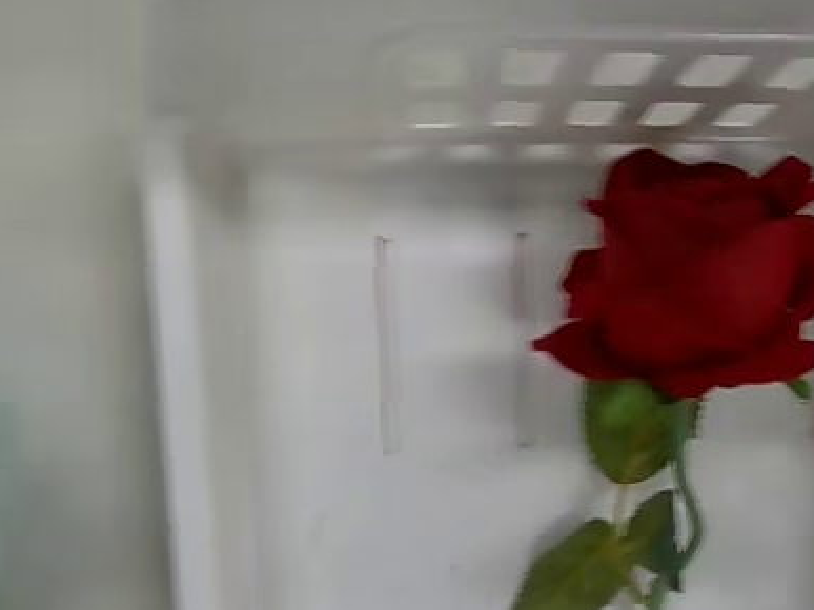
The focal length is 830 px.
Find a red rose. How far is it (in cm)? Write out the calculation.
Position in the image: (678, 278)
Edges: (666, 394), (748, 175)
Size in pixels = √((748 − 666)² + (394 − 175)²) = 234 px
Physical size ≈ 6.4 cm
Depth = focal length × physical size ÷ size in pixels = 830 × 6.4 ÷ 234 = 22.7 cm
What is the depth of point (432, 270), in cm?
28.4
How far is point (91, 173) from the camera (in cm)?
27.9
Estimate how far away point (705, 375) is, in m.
0.23
